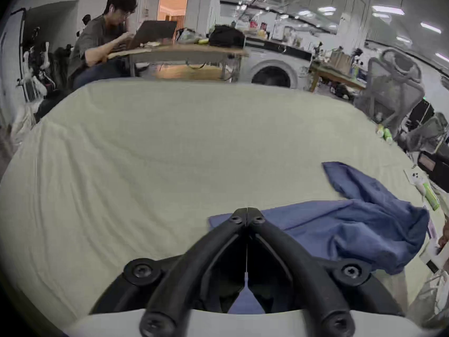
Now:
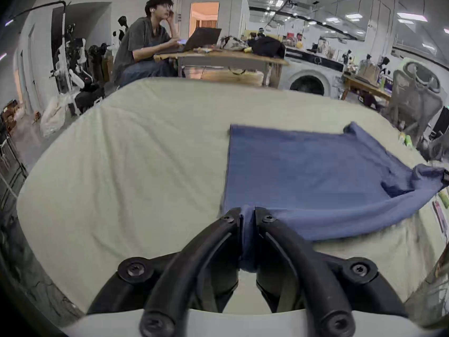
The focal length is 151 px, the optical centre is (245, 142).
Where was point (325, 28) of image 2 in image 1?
[298, 22]
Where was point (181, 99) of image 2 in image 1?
[114, 105]
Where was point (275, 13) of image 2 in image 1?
[246, 7]
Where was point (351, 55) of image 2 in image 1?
[322, 48]
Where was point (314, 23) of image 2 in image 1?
[287, 17]
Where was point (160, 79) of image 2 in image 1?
[109, 81]
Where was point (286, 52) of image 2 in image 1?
[246, 41]
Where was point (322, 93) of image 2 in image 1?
[288, 85]
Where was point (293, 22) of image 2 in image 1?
[265, 16]
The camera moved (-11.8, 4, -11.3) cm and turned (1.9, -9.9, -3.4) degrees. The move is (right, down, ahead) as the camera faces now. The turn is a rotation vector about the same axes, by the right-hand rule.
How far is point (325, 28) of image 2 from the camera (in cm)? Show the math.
Same point in image 1: (298, 22)
Lens distortion: too large to triangulate
Depth ≈ 527.1 cm
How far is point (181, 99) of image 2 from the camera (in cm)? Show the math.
Same point in image 1: (114, 105)
Lens distortion: too large to triangulate
Depth ≈ 59.6 cm
